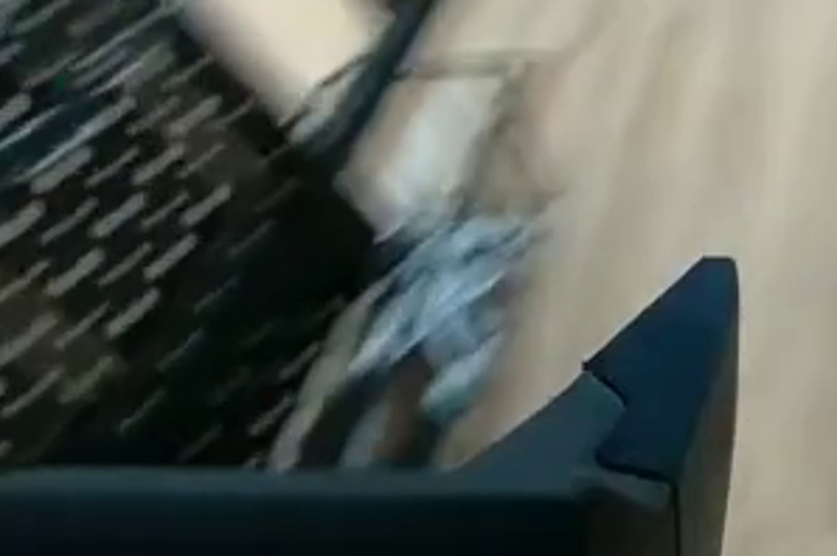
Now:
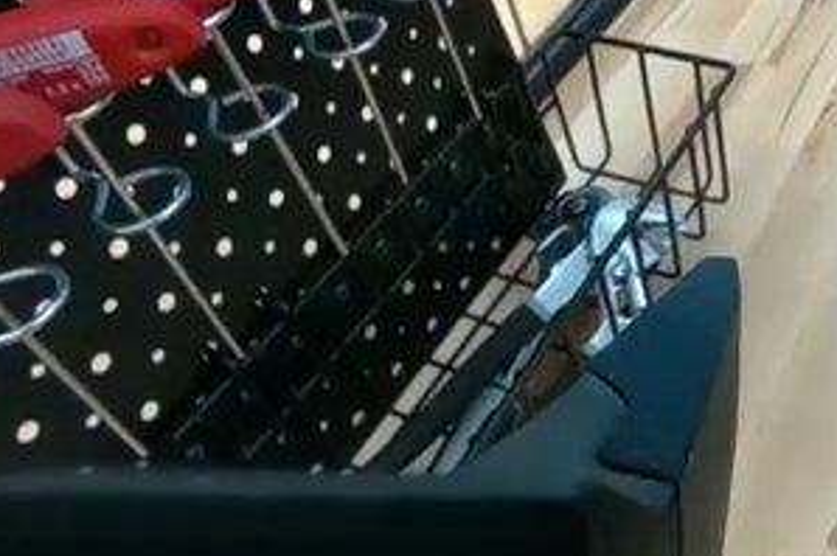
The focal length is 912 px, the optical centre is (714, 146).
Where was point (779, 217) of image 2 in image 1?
[618, 202]
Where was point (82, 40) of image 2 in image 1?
out of view
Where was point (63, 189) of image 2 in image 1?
out of view
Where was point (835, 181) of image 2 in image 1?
[665, 155]
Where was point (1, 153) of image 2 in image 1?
out of view
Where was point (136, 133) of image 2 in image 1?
out of view
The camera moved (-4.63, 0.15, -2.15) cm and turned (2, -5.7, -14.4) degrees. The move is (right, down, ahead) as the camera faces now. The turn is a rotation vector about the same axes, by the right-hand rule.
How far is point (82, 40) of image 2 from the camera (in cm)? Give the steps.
In image 1: out of view, so can't triangulate
Depth by eye ~ 21.7 cm
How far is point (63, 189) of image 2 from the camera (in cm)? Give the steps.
In image 1: out of view, so can't triangulate
Depth by eye ~ 27.0 cm
